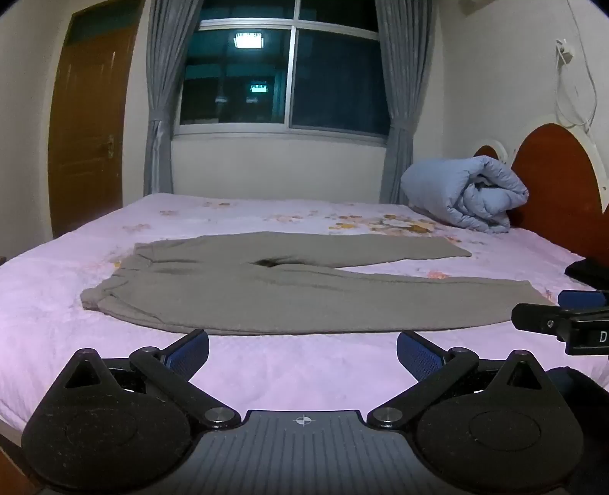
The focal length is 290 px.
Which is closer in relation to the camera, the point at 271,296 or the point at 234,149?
the point at 271,296

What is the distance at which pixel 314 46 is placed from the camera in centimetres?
177.2

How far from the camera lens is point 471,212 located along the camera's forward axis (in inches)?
43.08

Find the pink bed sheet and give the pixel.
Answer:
[55, 297]

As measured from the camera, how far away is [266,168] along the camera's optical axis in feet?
6.303

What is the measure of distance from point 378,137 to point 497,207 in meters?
1.183

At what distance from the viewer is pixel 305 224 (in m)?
0.933

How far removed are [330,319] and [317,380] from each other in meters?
0.117

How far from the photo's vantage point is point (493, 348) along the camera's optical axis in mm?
311

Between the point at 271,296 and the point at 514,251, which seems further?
the point at 514,251

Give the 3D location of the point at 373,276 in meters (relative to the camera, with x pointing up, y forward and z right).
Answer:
(-0.053, 0.522, 0.129)

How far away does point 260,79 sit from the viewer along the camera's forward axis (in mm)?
1817

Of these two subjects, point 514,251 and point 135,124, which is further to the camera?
point 135,124

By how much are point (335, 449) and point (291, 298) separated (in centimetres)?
37.2

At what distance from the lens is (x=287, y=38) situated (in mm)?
1729

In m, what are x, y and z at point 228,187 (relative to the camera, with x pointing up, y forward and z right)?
(0.422, 1.912, -0.526)

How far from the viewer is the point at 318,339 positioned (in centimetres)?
32.3

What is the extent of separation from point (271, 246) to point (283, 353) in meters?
0.341
